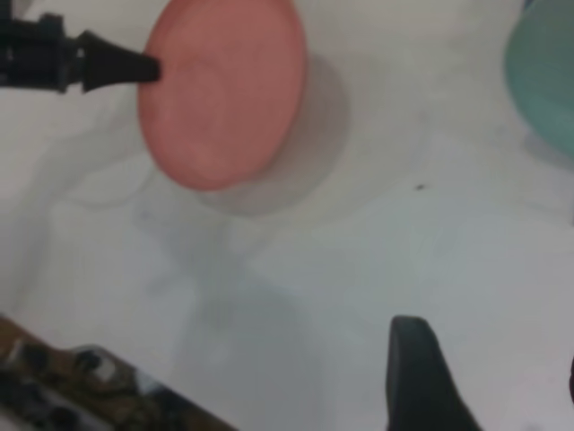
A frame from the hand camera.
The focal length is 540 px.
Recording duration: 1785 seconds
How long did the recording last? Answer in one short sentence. The recording lasted 1785 seconds.
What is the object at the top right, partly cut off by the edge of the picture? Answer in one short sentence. It is a teal, rounded dish.
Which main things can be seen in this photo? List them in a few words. Pink dish, teal dish, white surface, black gripper parts
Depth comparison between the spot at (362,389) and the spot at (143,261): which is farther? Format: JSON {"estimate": "spot at (143,261)"}
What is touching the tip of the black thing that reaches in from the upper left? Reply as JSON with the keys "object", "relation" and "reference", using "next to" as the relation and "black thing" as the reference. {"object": "pink round dish", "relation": "next to", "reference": "black thing"}
